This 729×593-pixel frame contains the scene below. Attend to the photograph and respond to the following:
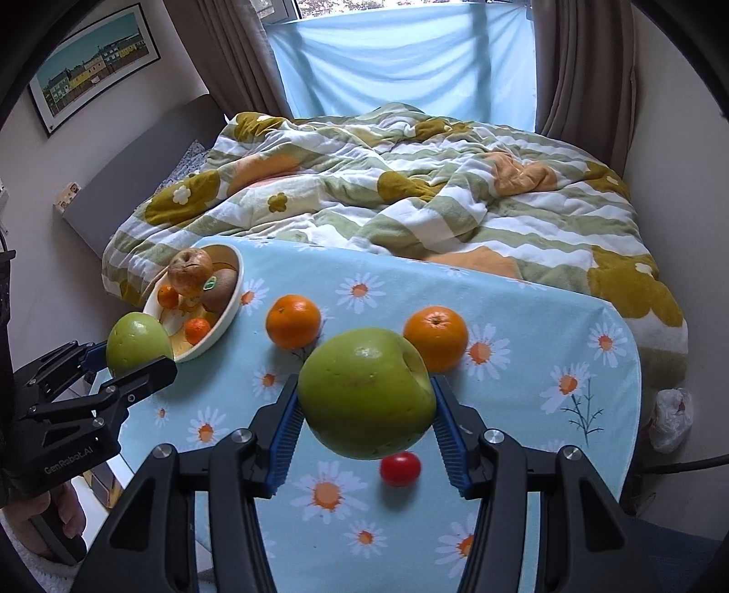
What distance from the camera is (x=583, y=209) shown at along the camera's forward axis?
54.1 cm

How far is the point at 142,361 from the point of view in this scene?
0.13m

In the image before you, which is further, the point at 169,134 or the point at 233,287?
the point at 169,134

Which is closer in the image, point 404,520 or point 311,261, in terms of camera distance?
point 404,520

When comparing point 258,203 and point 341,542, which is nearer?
point 341,542

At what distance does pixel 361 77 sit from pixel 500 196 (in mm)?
1050

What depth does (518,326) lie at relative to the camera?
25.5 centimetres

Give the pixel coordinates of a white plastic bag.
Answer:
[670,413]

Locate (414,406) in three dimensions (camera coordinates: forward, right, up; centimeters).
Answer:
(8.7, 1.6, -3.1)

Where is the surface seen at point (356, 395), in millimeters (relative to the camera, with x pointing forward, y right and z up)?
(86, -3, -26)

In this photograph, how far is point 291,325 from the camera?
0.26 metres

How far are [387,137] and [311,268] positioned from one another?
0.79 m

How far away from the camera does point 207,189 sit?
2.641ft

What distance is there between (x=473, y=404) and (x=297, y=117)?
1.70 metres

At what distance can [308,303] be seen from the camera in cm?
27.3

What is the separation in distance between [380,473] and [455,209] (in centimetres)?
52.4

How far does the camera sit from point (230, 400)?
272 millimetres

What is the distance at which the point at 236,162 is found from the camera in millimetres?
802
